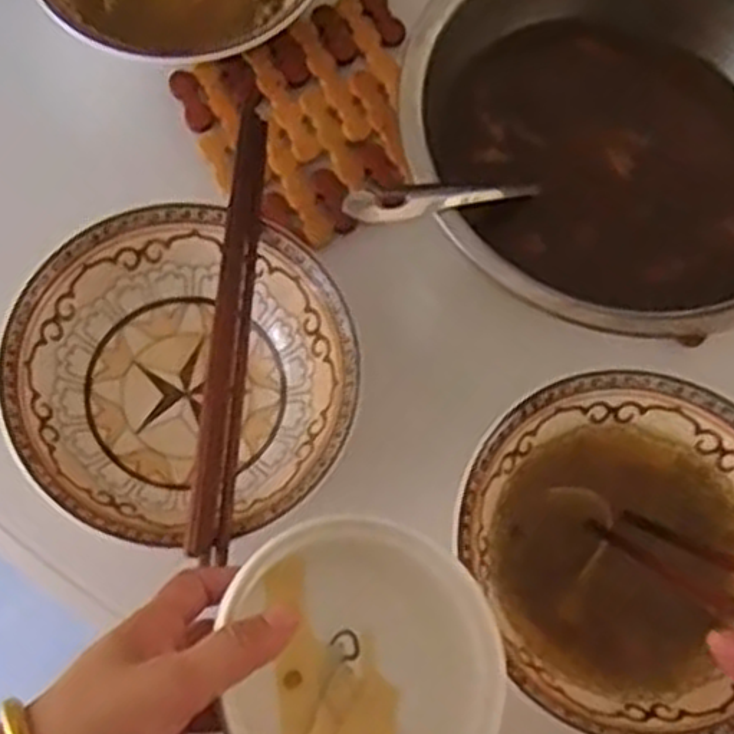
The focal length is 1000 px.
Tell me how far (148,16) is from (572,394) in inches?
12.66

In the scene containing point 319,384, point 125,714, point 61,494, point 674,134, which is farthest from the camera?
point 674,134

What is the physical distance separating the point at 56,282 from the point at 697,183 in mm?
353

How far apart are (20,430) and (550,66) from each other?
0.358 meters

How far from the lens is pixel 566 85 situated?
23.24 inches

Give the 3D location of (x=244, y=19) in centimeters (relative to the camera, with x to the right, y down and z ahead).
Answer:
(-7.2, -20.3, 58.7)

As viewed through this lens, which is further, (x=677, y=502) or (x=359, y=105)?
(x=359, y=105)

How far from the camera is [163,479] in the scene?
0.522m

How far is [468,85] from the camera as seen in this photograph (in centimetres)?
58.1

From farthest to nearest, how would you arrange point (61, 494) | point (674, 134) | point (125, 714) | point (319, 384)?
point (674, 134)
point (319, 384)
point (61, 494)
point (125, 714)

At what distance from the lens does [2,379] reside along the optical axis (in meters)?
0.483

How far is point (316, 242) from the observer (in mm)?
583

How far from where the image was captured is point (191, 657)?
351mm

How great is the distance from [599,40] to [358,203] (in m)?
0.226

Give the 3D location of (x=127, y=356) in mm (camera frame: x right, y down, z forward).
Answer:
(-132, -6, 540)

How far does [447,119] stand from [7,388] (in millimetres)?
283

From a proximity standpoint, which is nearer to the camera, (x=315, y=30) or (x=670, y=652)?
(x=670, y=652)

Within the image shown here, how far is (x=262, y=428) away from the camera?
0.535 m

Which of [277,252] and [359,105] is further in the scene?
[359,105]

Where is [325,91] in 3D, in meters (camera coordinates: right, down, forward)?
(-0.026, -0.167, 0.615)

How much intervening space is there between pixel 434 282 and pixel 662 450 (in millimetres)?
194

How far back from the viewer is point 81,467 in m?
0.501

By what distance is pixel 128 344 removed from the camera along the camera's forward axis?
1.776ft
